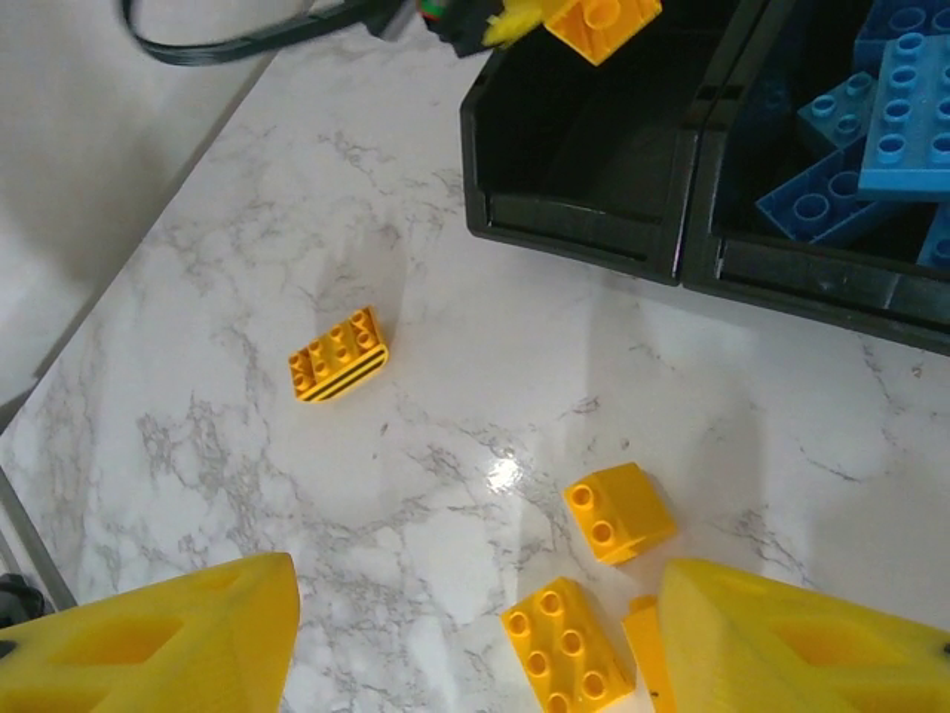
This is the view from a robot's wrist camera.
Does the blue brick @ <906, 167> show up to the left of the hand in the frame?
No

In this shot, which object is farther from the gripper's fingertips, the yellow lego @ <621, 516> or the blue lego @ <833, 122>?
blue lego

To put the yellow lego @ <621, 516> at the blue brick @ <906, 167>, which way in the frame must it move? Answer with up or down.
up

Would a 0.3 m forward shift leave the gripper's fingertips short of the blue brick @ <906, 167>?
No

